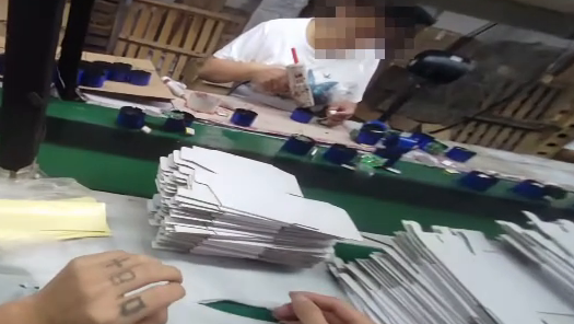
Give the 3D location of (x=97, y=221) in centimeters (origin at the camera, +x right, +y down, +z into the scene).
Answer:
(-20.8, 9.5, 36.7)

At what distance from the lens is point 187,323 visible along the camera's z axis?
32.9 cm

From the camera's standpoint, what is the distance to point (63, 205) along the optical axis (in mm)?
343

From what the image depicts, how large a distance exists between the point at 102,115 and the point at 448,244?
0.63 m

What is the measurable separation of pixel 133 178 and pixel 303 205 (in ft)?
1.16

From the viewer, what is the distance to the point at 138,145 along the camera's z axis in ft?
2.60

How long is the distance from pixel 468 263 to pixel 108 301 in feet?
1.34

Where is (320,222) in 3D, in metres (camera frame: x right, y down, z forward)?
(0.031, 0.082, 0.415)

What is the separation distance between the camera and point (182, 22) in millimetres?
2947

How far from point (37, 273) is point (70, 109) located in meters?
0.53

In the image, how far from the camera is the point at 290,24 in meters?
1.19

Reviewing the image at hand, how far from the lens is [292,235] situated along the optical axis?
0.42 meters

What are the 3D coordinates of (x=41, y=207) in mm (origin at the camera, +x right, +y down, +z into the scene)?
(-260, 69, 324)

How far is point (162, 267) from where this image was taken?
243 mm

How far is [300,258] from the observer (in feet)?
1.48

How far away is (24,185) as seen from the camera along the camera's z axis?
0.34 meters
